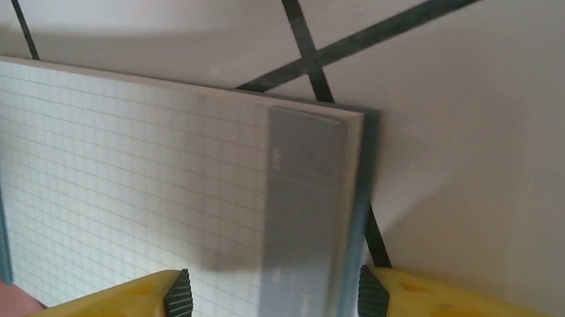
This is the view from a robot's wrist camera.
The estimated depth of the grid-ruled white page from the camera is twelve centimetres.
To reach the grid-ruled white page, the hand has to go left.
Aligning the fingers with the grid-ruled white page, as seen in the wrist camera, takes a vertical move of one centimetre up.
